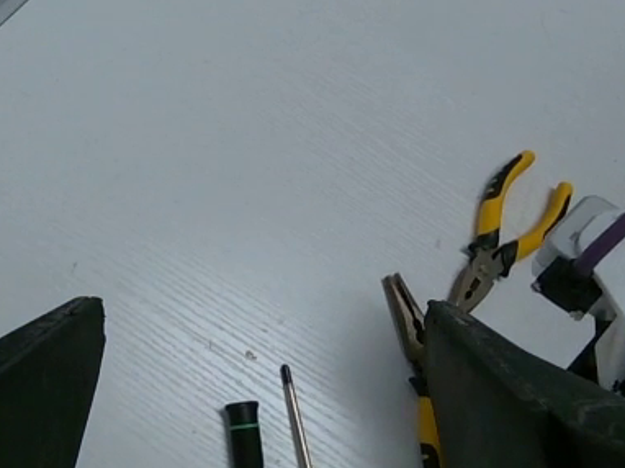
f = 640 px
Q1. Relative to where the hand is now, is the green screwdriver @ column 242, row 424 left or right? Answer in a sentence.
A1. The green screwdriver @ column 242, row 424 is positioned to the gripper's left.

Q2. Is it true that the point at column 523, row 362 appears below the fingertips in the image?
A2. Yes.

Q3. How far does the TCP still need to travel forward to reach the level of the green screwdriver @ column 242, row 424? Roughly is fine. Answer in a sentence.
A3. The approach depth from the fingertips to the green screwdriver @ column 242, row 424 is about 6 cm.

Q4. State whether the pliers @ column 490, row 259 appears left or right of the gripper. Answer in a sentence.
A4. For alignment with the pliers @ column 490, row 259, the direction of travel is right.

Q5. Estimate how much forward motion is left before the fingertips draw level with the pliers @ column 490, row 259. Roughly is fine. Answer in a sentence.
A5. The fingertips would draw even with the pliers @ column 490, row 259 after a forward move of 18 cm.

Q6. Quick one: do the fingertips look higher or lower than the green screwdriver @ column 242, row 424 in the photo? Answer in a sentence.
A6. In the photo, the fingertips appear higher than the green screwdriver @ column 242, row 424.

